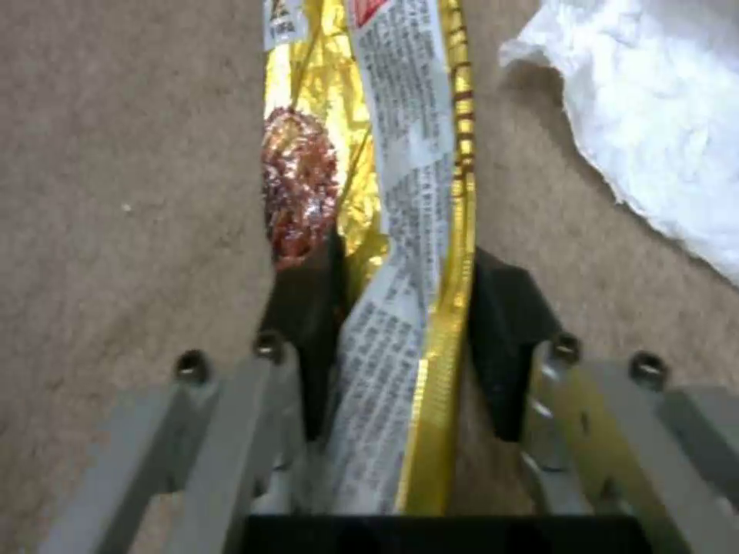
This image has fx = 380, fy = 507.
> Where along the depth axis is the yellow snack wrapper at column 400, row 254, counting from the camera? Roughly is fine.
5 in
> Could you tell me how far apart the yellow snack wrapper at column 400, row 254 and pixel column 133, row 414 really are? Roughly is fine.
3 in
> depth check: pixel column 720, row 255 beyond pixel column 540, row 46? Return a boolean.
False
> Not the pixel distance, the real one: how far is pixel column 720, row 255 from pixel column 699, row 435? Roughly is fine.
3 in
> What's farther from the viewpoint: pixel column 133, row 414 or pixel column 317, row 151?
Pixel column 317, row 151
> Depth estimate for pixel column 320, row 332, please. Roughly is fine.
4 in
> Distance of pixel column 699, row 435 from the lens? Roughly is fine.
3 in
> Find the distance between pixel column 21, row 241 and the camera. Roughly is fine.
6 in
